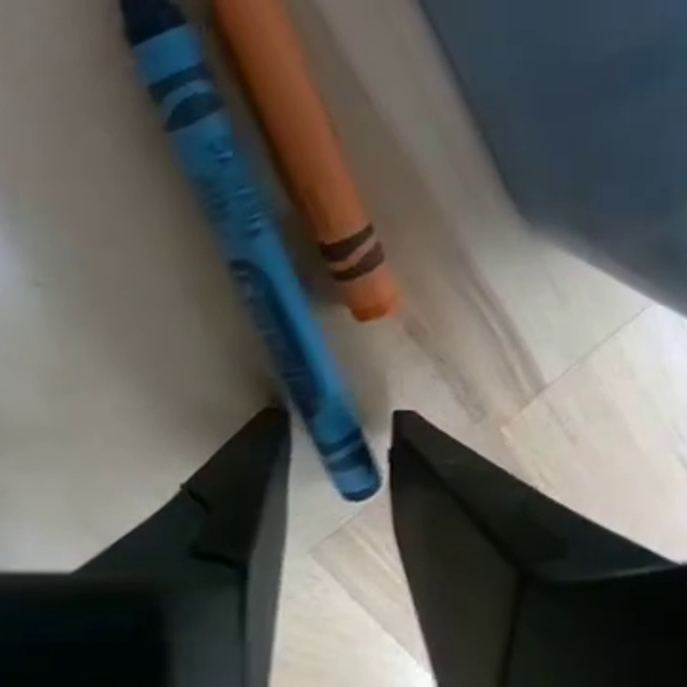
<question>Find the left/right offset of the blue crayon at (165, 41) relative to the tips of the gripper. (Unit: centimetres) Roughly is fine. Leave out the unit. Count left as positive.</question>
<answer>3</answer>
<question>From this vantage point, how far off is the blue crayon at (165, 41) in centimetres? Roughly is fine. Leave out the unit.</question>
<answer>8</answer>
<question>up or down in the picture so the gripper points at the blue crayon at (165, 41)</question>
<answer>up</answer>
